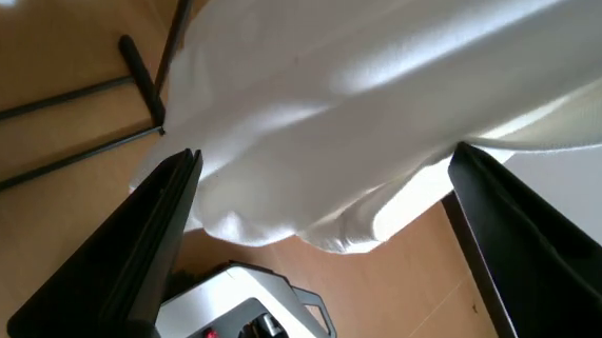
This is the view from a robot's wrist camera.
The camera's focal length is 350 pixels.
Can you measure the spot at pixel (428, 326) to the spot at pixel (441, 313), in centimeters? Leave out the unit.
9.7
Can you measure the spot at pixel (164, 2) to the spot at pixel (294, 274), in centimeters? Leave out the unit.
99.3
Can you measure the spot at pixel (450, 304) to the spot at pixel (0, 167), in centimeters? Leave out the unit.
172.6
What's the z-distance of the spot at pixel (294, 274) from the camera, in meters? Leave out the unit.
1.196
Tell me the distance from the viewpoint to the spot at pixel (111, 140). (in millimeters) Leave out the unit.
963
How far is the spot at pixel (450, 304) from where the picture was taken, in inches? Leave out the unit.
61.8
